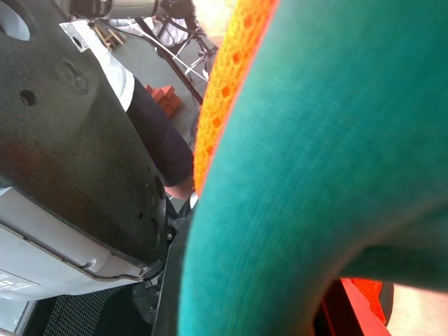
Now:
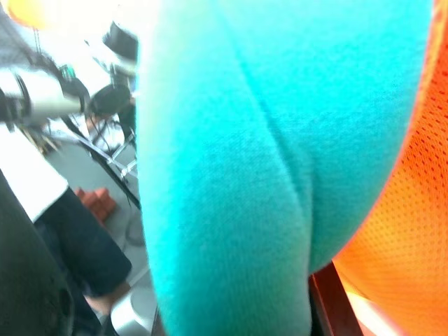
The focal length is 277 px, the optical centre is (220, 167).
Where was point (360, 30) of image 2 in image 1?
out of view
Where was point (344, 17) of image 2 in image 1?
out of view
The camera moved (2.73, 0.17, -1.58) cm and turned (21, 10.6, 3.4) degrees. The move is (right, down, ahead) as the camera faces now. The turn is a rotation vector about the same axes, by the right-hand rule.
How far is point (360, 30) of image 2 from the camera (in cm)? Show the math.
Match in image 1: out of view, so can't triangulate
Estimated depth: about 5.2 cm
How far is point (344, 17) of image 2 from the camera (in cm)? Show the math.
Match in image 1: out of view, so can't triangulate
Estimated depth: about 5.3 cm
